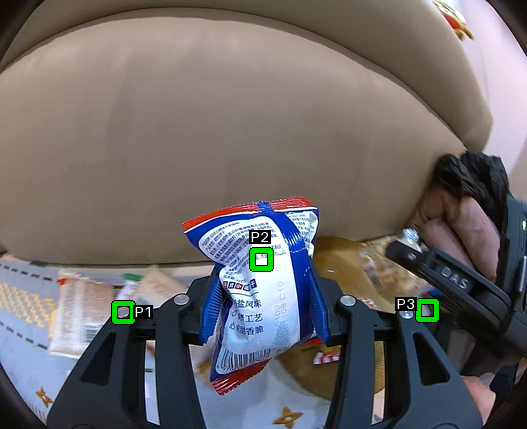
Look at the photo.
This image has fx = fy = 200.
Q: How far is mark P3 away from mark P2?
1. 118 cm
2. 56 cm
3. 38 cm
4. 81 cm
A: 2
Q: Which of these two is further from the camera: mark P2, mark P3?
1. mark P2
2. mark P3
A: 2
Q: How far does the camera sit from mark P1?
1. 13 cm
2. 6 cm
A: 2
